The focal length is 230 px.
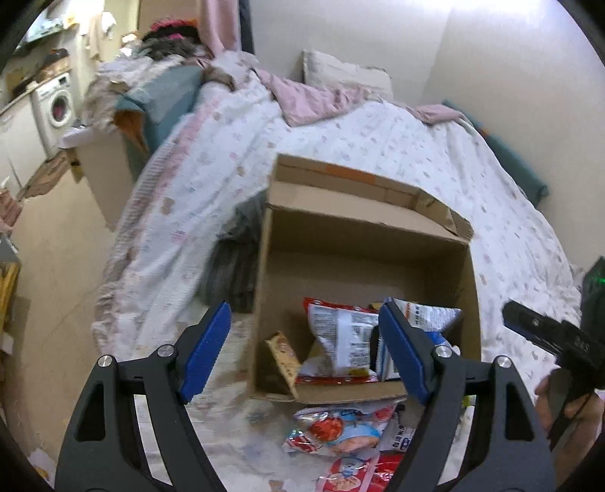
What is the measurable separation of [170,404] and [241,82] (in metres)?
0.796

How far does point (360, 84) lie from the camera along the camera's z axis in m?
1.173

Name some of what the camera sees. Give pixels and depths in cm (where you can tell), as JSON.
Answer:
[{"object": "pink blanket", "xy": [314, 95], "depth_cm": 74.8}, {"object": "washer", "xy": [56, 108]}, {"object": "bed", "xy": [378, 151], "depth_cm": 62.1}, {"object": "pale wall", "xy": [378, 34]}]

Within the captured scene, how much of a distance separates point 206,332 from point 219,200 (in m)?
0.355

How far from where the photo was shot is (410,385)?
2.63 inches

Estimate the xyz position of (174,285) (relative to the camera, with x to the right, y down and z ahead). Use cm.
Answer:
(-18.1, 6.0, 28.8)

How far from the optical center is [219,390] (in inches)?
8.36

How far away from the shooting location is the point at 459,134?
0.858 meters

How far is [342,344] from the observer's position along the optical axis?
0.229m

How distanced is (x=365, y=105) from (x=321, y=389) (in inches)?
37.51

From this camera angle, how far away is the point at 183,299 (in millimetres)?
279

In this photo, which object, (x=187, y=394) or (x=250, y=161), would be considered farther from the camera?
(x=250, y=161)

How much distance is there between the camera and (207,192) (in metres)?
0.379

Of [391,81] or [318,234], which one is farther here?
[391,81]

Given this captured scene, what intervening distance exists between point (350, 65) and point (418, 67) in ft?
1.860

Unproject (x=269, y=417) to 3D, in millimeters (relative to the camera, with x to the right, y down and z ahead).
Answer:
(-38, 195, 206)

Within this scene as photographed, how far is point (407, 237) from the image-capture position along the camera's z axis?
26.9cm
